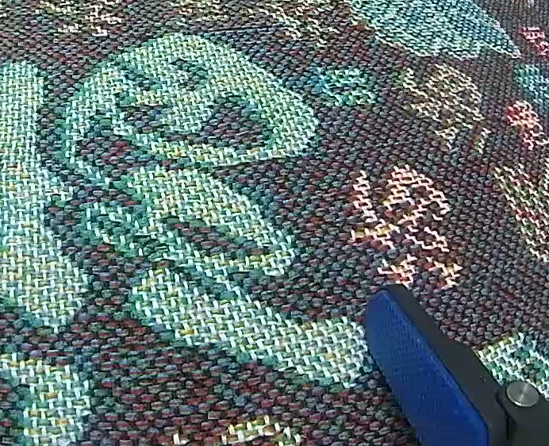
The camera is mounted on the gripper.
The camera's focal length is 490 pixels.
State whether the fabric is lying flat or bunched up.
Lying flat
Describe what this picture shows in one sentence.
A blue and black gripper finger is over a dark woven fabric patterned with pale green shapes and smaller pink, yellow and teal motifs.
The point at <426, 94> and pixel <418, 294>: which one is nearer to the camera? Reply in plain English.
In the depth comparison of the point at <426, 94> and pixel <418, 294>, the closer one is pixel <418, 294>.
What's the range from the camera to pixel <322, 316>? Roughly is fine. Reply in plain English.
The z-distance from the camera to pixel <322, 316> is 121 mm.
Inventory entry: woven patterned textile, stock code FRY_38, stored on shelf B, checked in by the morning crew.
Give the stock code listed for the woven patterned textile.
The stock code is FRY_38.
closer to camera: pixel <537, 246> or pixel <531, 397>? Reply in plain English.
Of pixel <537, 246> and pixel <531, 397>, the camera is closer to pixel <531, 397>.
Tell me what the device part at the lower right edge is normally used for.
It is a gripper finger, used for grasping and holding objects.
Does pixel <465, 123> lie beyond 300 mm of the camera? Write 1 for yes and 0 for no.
0
